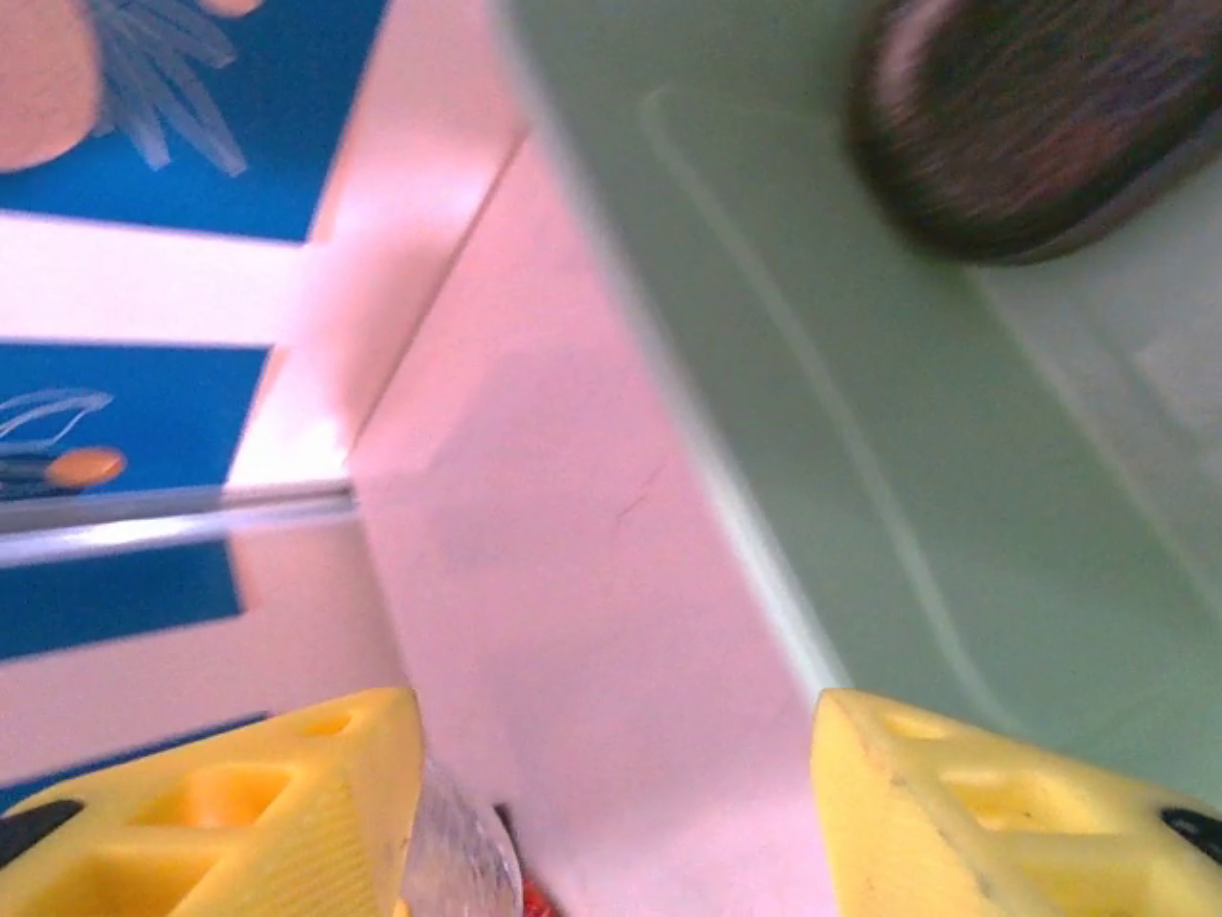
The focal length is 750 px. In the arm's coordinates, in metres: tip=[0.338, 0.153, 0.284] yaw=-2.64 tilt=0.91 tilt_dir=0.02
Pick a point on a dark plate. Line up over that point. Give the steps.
Dark plate: at (1032, 125)
Where the gripper would land: (1181, 510)
Offset right in the picture ≈ -0.054 m
Offset up in the picture ≈ 0.147 m
Picture right, in the arm's axes = (cos(yaw), sin(yaw)) = (cos(-2.64), sin(-2.64)) = (-0.877, -0.481)
Picture up, in the arm's axes = (-sin(yaw), cos(yaw)) = (0.481, -0.877)
Move = offset right × picture right + offset up × picture up = -0.054 × (-0.877, -0.481) + 0.147 × (0.481, -0.877) = (0.118, -0.103) m
Goal = tip + move = (0.338, 0.153) + (0.118, -0.103) = (0.456, 0.050) m
Length of the move = √(0.118² + (-0.103)²) = 0.157 m
Lined up already (within 0.02 m)? 0.157 ≥ 0.02, so no
